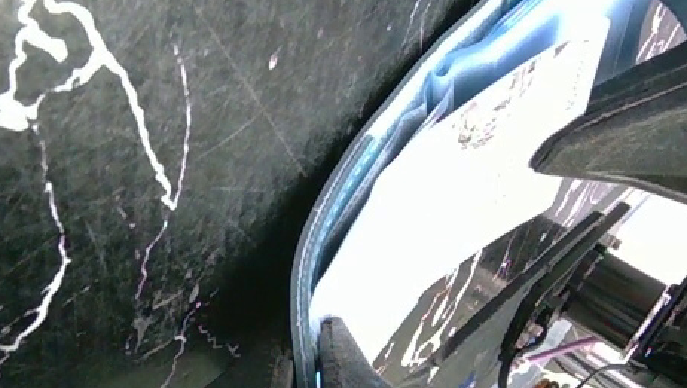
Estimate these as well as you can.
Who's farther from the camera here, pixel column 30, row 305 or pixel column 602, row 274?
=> Pixel column 602, row 274.
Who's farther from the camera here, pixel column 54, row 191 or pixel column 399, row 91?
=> Pixel column 399, row 91.
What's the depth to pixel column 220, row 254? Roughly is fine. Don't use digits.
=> Eleven centimetres.
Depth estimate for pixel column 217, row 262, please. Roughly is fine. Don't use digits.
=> Eleven centimetres.
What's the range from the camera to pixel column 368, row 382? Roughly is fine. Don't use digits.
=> Ten centimetres.
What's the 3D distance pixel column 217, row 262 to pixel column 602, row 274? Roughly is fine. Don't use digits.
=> Forty-three centimetres.
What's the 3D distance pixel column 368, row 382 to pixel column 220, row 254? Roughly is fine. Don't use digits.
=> Four centimetres.
